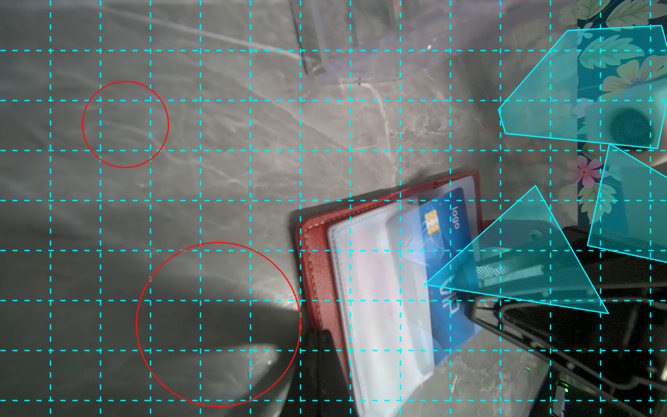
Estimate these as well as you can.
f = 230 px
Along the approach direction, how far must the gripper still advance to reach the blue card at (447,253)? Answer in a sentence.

For the fingertips to be even with the blue card at (447,253), the arm must advance 4.8 cm.

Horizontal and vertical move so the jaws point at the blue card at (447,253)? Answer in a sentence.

Lining up the fingers on the blue card at (447,253) means moving them 7.4 cm to the right and 0.6 cm up.

